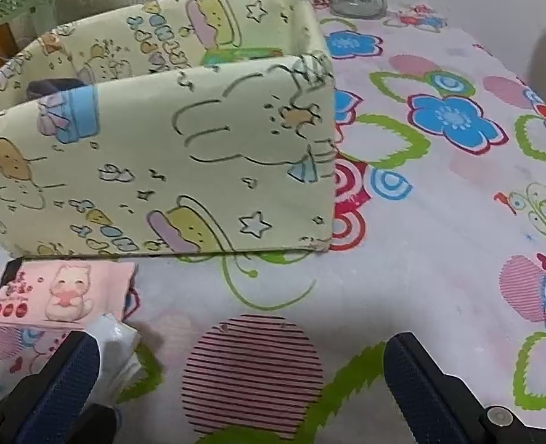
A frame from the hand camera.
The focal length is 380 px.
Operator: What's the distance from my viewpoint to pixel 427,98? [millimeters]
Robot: 284
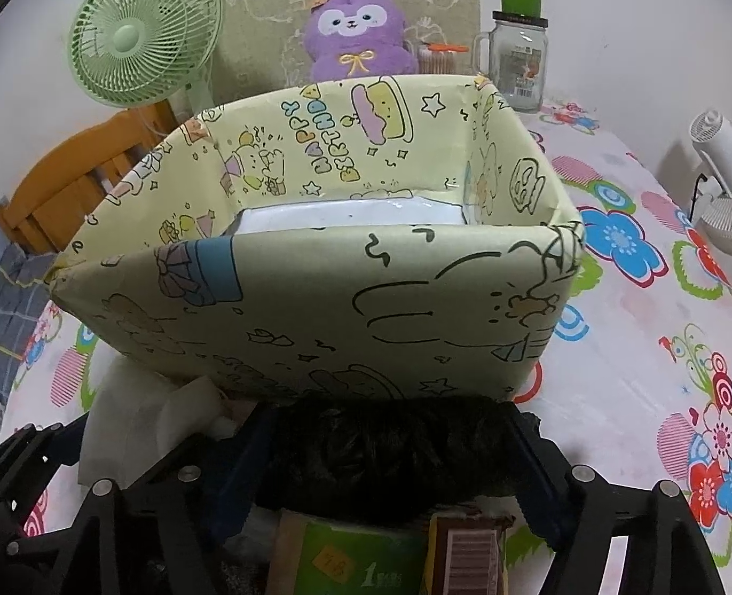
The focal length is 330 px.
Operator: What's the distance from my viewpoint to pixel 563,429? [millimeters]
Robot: 121
